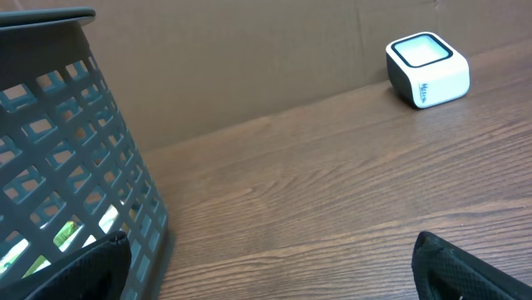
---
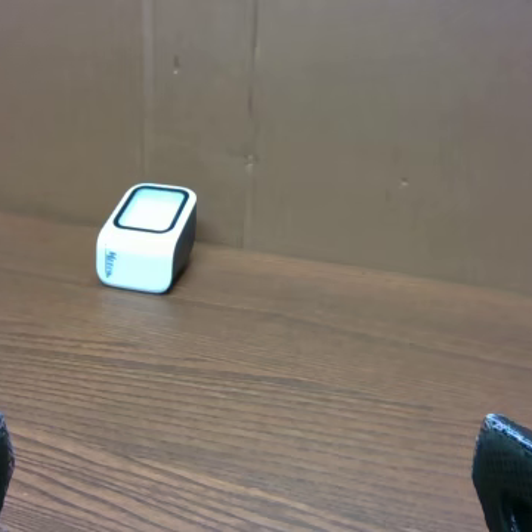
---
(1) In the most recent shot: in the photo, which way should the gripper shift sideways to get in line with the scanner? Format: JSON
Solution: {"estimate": "left"}
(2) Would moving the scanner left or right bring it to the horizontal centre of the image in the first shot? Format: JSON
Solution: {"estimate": "left"}
